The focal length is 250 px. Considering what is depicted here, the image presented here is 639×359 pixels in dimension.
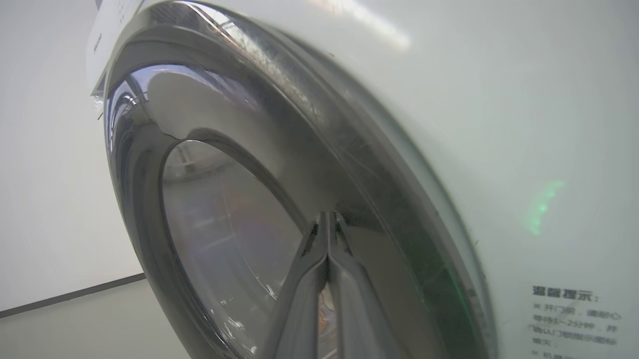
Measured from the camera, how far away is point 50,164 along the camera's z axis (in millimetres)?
954

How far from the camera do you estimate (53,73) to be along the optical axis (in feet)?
2.990

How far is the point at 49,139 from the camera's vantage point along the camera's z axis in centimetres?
94.4
